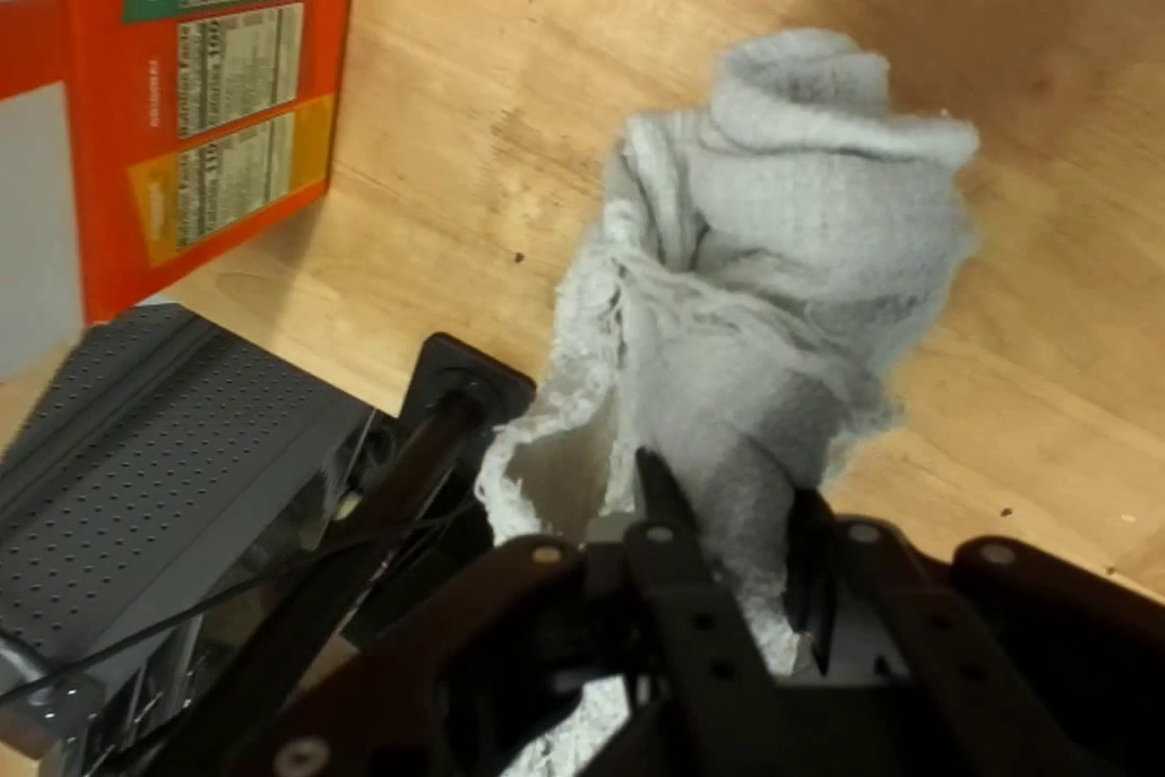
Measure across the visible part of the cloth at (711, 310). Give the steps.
Actual size ≈ 6.6 cm
Edge pixels: (578, 252), (882, 386)
Size in the image = √((882 - 578)² + (386 - 252)²) = 332 px
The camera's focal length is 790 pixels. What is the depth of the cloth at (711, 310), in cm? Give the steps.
Depth = focal length · actual size / size in the image = 790 · 6.6 / 332 = 15.7 cm
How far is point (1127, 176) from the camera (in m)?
0.333
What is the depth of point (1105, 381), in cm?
37.9
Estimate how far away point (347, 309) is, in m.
0.490
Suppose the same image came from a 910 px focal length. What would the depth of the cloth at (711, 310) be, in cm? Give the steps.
Depth = focal length · actual size / size in the image = 910 · 6.6 / 332 = 18.1 cm
